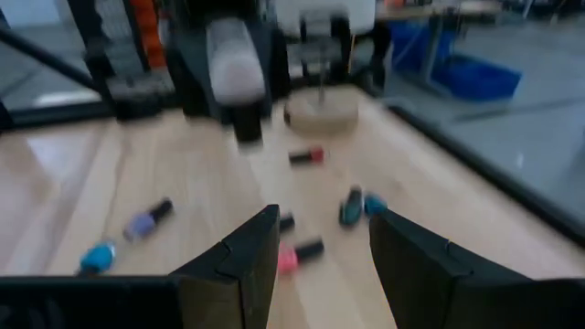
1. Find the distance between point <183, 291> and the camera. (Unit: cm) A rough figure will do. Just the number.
4
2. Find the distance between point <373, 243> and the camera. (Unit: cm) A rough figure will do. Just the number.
10
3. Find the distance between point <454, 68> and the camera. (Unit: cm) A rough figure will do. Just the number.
296
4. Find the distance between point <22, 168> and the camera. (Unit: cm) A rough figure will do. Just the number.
45
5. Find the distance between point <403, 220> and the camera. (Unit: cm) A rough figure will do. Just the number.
9
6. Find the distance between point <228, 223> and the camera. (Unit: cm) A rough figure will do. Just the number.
35
